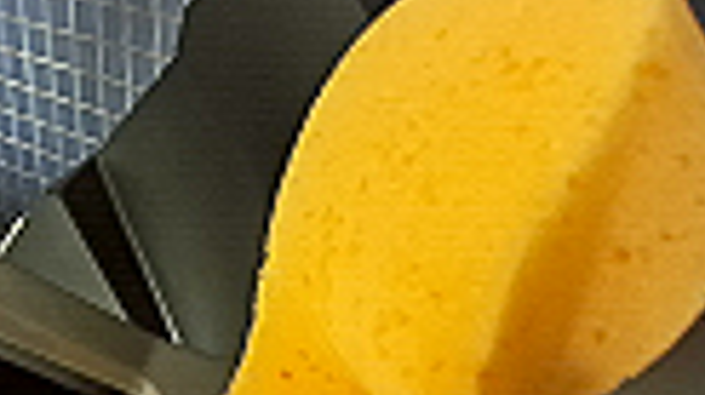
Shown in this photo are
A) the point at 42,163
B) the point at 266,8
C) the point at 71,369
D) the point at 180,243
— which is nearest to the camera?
the point at 71,369

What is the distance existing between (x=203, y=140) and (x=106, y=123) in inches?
18.99

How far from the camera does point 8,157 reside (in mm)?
901

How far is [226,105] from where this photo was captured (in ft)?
1.08

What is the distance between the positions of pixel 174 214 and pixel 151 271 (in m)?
0.07

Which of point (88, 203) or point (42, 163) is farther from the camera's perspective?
point (42, 163)

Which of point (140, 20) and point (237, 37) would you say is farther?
point (140, 20)

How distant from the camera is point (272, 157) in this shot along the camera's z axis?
31.4cm

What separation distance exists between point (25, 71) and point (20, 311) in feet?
2.44

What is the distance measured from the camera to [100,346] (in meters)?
0.24

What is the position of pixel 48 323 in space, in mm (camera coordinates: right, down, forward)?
(-144, 60, 232)

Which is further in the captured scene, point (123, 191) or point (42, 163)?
point (42, 163)

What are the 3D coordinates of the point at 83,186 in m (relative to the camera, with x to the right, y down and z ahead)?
(-0.244, -0.010, 0.450)

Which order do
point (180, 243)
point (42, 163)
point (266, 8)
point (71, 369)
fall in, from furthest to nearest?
point (42, 163) → point (180, 243) → point (266, 8) → point (71, 369)

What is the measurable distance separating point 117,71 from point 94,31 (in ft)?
0.21

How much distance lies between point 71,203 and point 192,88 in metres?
0.16

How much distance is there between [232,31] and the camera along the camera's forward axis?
311mm

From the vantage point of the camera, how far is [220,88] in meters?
0.33

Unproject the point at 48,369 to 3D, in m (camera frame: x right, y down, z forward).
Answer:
(-0.148, 0.084, 0.237)

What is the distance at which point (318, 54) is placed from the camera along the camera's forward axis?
28.2cm

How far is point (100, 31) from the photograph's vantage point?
28.34 inches

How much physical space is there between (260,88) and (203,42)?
0.183 ft

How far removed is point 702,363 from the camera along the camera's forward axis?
0.688 ft
